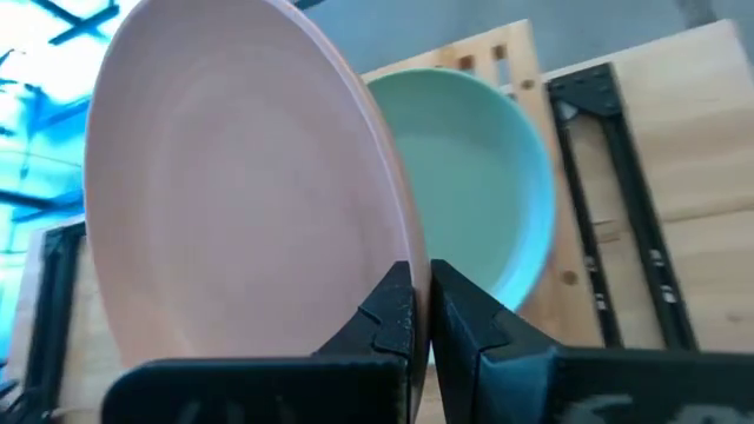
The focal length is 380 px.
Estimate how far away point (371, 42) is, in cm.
165.2
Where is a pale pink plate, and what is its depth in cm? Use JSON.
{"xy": [252, 222], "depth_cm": 15.8}
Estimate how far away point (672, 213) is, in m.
0.371
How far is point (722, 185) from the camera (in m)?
0.361
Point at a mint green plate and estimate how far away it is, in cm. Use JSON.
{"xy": [473, 151], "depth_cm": 25.3}
